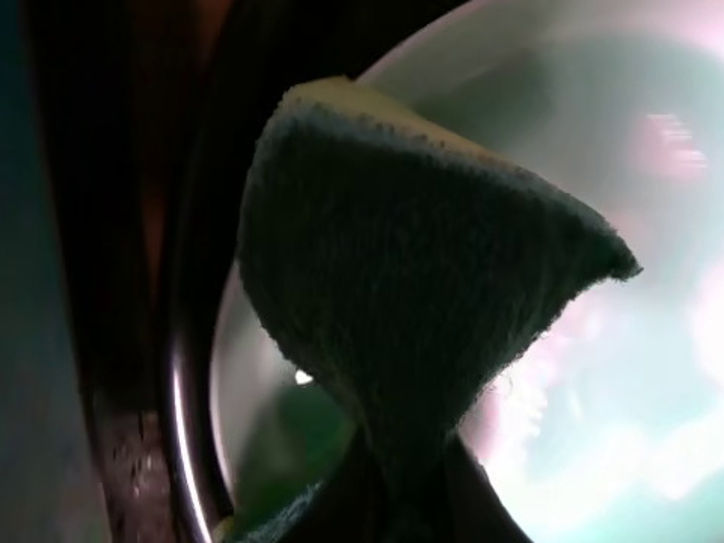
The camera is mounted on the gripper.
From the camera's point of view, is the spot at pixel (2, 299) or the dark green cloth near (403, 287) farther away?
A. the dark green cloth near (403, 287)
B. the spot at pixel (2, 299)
B
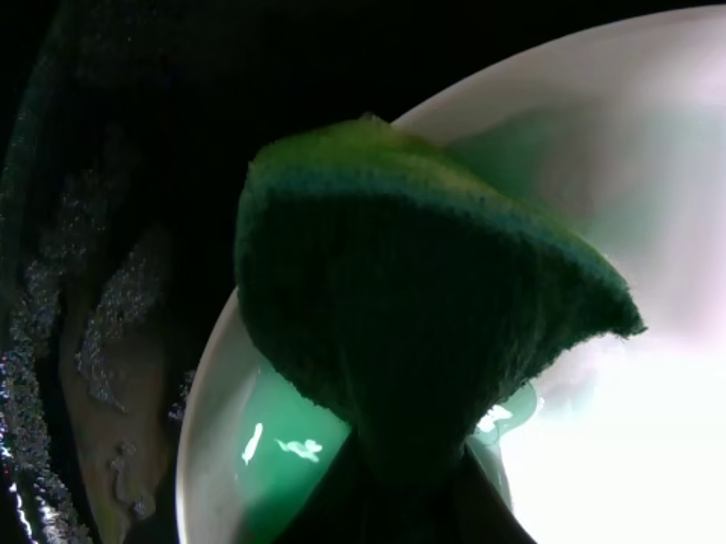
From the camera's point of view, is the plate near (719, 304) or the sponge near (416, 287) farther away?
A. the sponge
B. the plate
B
